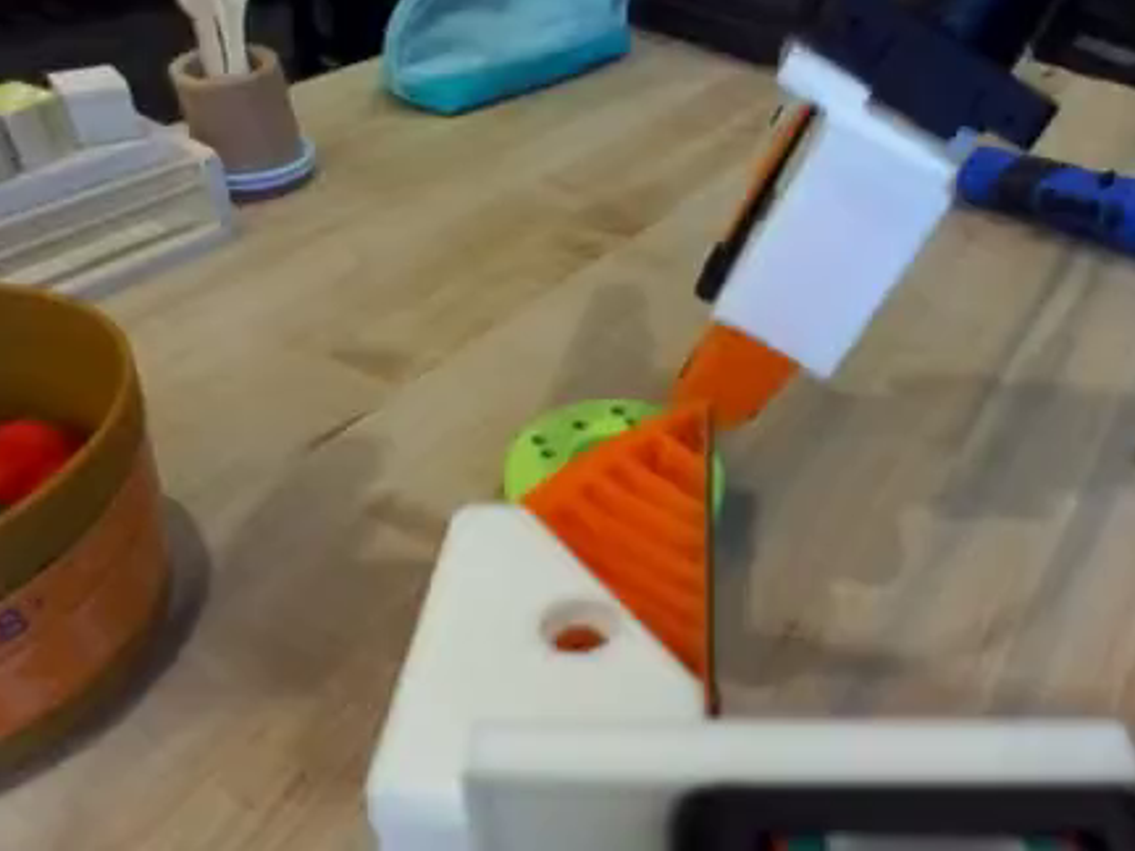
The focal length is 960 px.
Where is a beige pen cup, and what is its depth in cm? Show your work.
Location: (240, 116)
Endpoints: (188, 124), (288, 92)
Apparent size = √((288 − 188)² + (124 − 92)²) = 105 px
Actual size ≈ 5.7 cm
Depth = focal length × actual size ÷ apparent size = 960 × 5.7 ÷ 105 = 52.1 cm
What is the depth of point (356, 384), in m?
0.440
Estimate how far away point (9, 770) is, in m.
0.284
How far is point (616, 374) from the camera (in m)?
0.462
